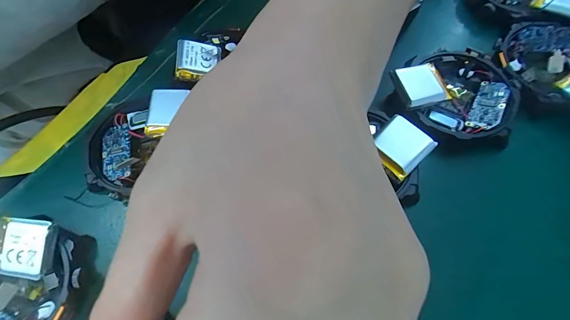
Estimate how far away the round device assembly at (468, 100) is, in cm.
14.7
